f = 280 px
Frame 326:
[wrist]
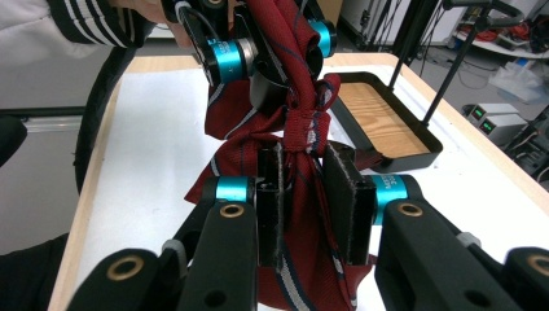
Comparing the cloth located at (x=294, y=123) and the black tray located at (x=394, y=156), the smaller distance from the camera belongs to the cloth.
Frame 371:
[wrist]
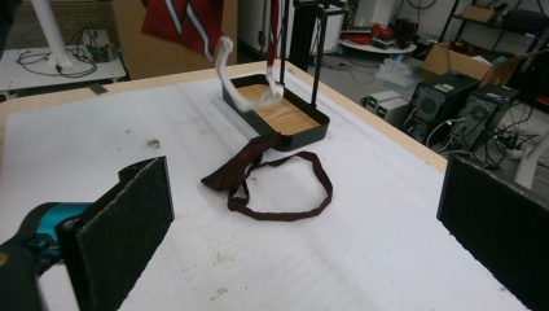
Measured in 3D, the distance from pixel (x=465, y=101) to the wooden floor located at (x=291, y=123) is 1444 mm.
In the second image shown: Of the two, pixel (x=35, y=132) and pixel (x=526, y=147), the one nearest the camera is pixel (x=35, y=132).
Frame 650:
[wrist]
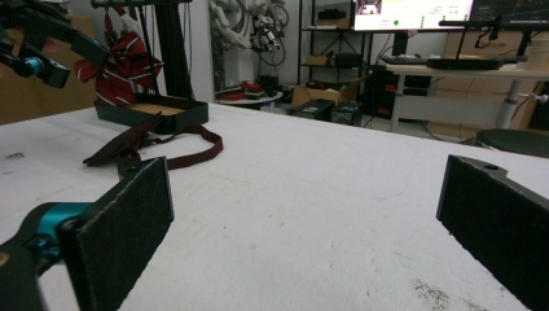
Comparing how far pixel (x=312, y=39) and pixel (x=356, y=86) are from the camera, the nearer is pixel (x=356, y=86).
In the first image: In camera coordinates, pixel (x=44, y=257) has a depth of 332 mm.
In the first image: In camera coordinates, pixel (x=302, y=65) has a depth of 91 mm.
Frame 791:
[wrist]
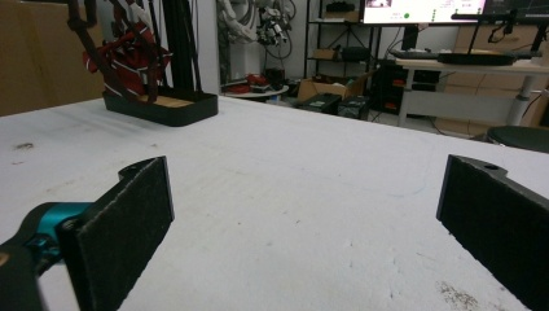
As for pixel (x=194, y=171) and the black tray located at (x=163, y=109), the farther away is the black tray located at (x=163, y=109).
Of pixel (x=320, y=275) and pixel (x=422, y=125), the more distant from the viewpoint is pixel (x=422, y=125).
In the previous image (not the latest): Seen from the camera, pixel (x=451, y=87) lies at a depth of 2143 mm.
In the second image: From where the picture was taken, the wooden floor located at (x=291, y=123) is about 455 mm away.
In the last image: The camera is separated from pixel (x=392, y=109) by 2689 mm.
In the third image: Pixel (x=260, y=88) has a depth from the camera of 2999 mm.
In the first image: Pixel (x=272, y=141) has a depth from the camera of 93 mm.
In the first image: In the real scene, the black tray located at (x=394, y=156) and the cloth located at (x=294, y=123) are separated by 319 mm, point to point.
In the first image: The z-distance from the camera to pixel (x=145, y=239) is 263 mm.
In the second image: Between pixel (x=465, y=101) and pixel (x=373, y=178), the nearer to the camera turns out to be pixel (x=373, y=178).
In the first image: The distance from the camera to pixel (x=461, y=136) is 431 mm.
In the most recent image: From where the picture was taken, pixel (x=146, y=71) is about 465 mm away.
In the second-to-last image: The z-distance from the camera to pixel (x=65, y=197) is 260 mm.
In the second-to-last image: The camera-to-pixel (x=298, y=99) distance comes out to 2723 mm.
